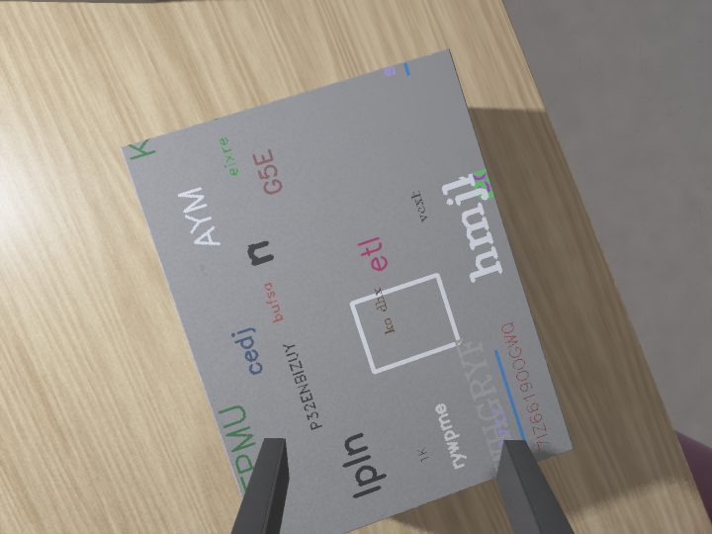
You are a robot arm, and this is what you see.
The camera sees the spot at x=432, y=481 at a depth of 7.1 inches.
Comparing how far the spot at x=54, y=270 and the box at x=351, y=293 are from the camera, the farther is the spot at x=54, y=270.
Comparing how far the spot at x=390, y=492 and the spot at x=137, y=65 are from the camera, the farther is the spot at x=137, y=65.
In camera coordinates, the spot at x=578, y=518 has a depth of 10.0 inches.
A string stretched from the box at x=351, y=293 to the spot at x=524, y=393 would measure 3.4 inches.
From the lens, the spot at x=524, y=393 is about 7.1 inches away.
